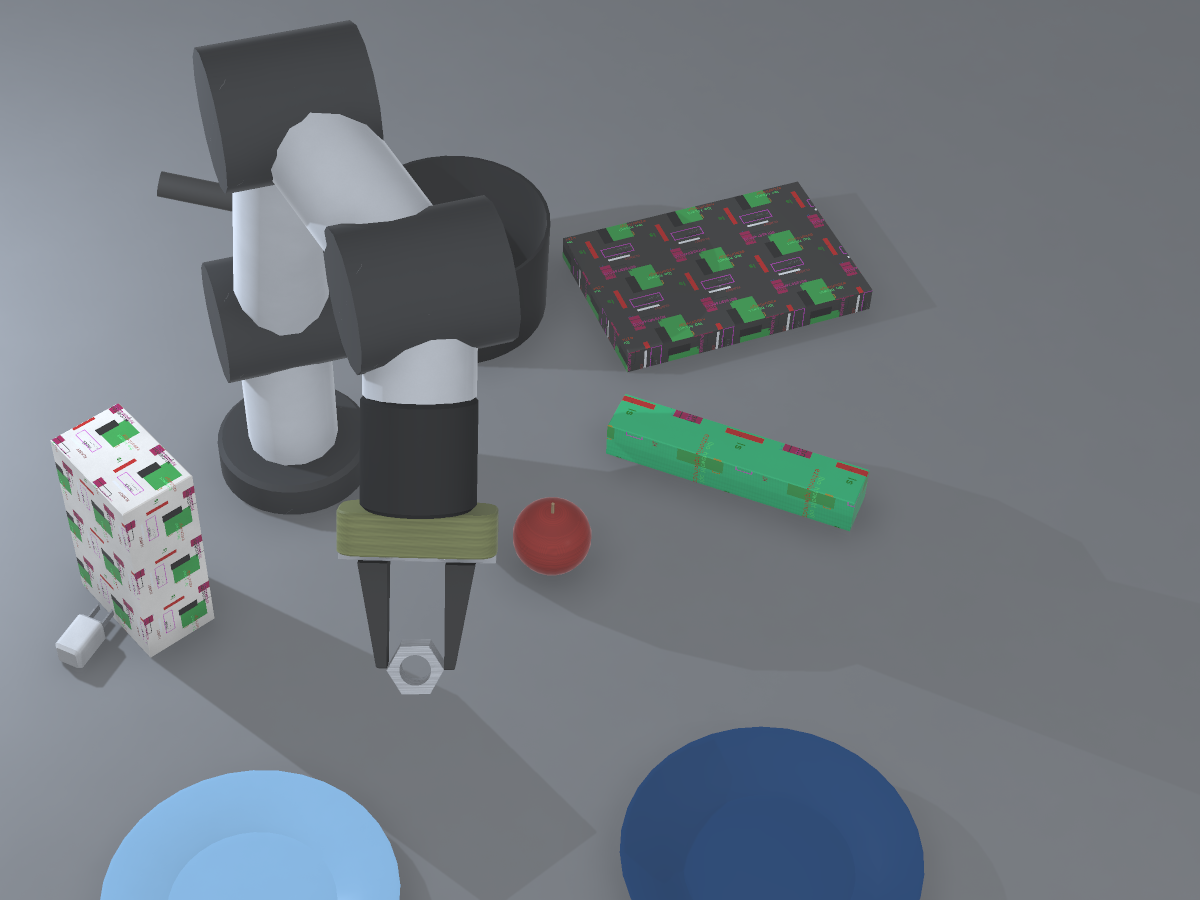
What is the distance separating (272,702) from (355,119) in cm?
49.0

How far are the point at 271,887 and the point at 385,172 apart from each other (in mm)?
520

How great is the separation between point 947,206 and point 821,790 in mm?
682

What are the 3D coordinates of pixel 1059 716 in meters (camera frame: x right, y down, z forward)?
(0.349, 0.203, 1.662)

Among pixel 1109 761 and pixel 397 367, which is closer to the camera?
pixel 397 367

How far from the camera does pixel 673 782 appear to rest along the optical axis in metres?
1.589

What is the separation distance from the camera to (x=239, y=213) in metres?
1.500

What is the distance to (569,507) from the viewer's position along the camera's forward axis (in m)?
1.716

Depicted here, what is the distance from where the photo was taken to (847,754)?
1.602 m

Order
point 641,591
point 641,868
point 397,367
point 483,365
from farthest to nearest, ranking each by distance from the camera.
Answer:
point 483,365
point 641,591
point 641,868
point 397,367

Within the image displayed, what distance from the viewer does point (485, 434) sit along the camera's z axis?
72.43 inches

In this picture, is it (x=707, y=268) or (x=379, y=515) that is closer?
(x=379, y=515)

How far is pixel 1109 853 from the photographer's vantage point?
1.581 meters

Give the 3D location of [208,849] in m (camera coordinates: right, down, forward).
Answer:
(-0.278, 0.284, 1.554)

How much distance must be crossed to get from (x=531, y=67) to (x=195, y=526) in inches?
29.56

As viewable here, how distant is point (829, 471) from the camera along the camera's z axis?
69.94 inches

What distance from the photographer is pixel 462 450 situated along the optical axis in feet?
4.479
